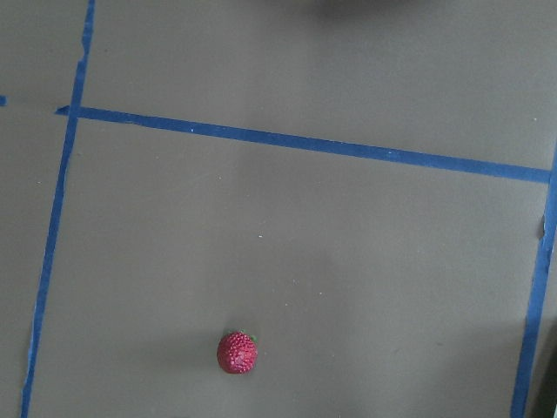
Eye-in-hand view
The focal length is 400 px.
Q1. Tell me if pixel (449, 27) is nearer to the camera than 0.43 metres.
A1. Yes.

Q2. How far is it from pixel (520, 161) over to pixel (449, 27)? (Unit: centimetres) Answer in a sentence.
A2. The distance separating pixel (520, 161) and pixel (449, 27) is roughly 11.6 centimetres.

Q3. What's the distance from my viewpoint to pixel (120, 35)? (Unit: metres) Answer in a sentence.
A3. The distance from the camera to pixel (120, 35) is 0.355 metres.

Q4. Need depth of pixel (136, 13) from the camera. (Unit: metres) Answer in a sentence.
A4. Seen from the camera, pixel (136, 13) lies at a depth of 0.353 metres.

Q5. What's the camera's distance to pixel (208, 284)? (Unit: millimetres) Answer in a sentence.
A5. From where the picture was taken, pixel (208, 284) is about 338 millimetres away.

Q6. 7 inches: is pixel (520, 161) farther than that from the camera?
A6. Yes.

